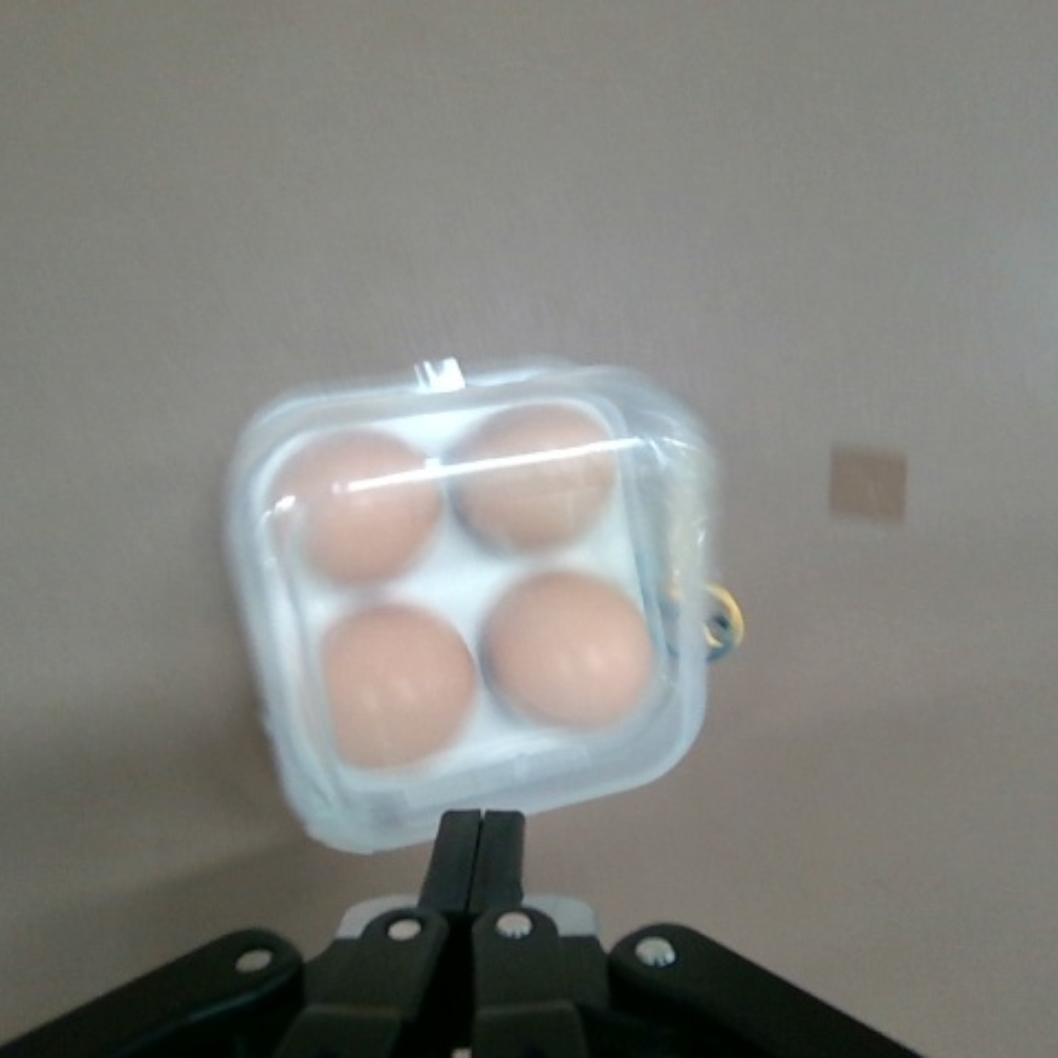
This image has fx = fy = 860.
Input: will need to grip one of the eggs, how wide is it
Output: 0.042 m.
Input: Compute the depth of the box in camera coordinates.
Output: 0.213 m.
